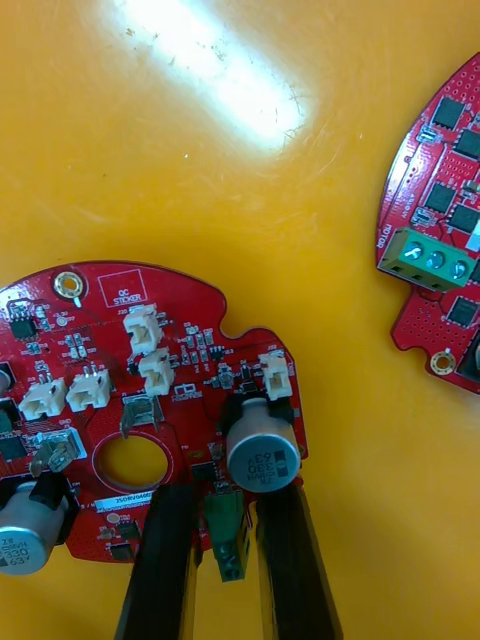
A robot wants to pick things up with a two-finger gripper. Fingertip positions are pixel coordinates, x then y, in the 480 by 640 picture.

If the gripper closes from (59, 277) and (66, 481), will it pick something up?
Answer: No

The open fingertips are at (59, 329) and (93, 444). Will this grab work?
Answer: Yes

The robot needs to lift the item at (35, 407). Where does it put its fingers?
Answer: [[58, 336], [84, 440]]

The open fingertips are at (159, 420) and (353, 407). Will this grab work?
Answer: Yes

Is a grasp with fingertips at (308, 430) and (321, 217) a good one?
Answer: No

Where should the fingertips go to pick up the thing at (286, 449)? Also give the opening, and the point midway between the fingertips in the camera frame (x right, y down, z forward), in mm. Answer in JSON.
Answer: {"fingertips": [[176, 422], [335, 397]], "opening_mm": 38, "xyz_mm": [6, 24, 93]}

